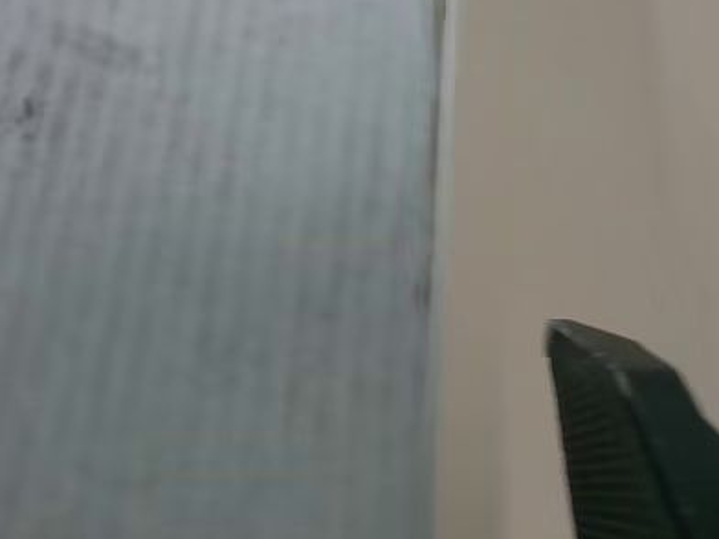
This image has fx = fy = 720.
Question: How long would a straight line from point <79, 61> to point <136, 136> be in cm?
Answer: 0.9 centimeters.

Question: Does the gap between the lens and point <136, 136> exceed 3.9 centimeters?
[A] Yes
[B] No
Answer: A

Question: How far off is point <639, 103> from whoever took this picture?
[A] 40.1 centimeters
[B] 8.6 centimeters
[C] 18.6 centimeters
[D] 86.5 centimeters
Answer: C

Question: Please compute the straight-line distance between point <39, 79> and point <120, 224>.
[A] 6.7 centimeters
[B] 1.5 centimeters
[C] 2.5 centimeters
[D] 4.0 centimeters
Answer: B

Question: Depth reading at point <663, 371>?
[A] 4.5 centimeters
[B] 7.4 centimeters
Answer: B

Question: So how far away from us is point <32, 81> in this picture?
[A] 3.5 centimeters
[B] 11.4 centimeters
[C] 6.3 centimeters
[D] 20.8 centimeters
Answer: C

